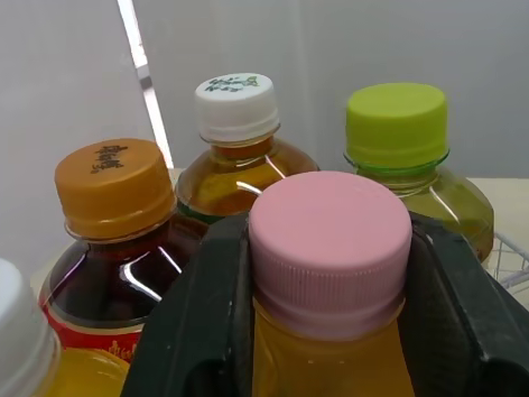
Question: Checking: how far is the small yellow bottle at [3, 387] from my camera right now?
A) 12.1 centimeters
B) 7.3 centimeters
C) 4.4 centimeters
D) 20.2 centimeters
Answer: B) 7.3 centimeters

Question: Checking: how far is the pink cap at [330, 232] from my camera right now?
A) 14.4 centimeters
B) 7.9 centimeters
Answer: B) 7.9 centimeters

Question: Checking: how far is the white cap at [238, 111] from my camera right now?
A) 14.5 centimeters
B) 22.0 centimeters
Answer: A) 14.5 centimeters

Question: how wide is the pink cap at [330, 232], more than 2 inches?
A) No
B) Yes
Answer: A) No

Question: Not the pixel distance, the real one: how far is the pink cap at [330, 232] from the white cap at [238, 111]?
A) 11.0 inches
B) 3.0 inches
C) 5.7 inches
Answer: B) 3.0 inches

